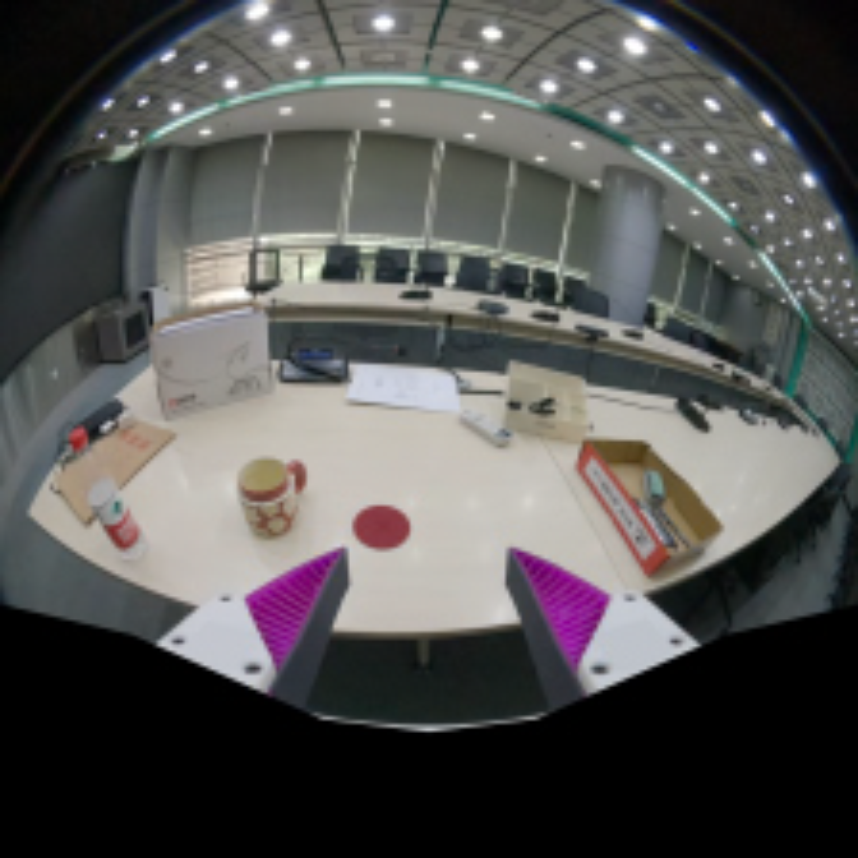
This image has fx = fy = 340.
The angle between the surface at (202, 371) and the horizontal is 89°.
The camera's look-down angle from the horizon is 32°.
